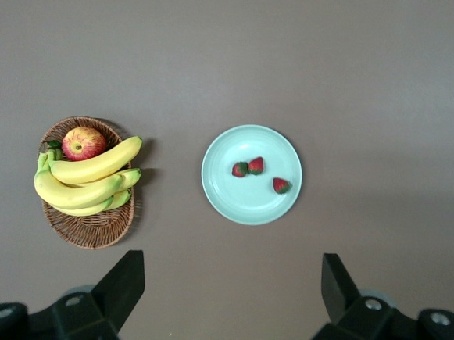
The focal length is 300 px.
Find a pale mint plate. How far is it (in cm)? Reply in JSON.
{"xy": [247, 199], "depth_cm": 62.2}
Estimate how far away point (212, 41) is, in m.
0.597
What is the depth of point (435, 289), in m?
0.610
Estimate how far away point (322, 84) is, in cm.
58.8
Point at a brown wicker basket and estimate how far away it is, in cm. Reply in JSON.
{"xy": [98, 230], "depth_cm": 65.7}
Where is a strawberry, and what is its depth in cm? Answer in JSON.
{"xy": [282, 185], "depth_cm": 58.1}
